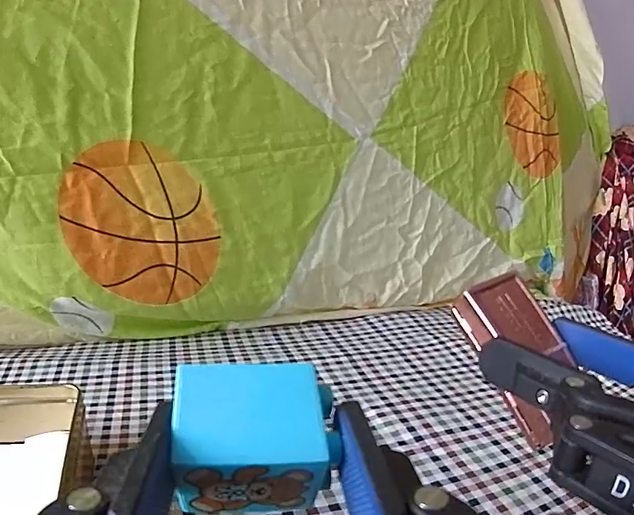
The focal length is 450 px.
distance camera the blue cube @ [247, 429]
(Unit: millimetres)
100 millimetres.

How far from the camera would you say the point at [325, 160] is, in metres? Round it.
0.46 metres.

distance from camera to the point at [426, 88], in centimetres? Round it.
50 centimetres.

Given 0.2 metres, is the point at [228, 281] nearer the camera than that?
No.

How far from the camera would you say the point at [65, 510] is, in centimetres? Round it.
6 centimetres.

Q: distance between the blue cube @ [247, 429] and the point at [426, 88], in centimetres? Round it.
49 centimetres.

